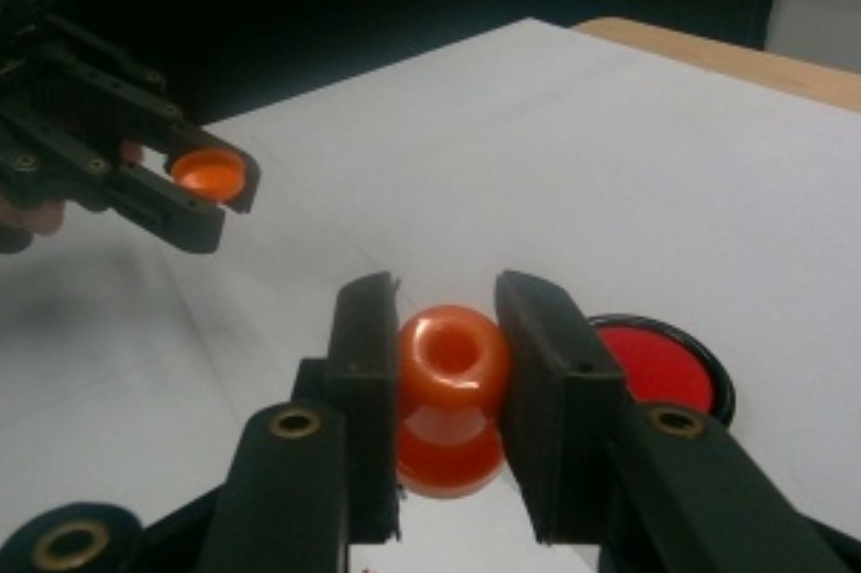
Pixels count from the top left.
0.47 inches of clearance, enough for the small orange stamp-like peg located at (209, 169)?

No

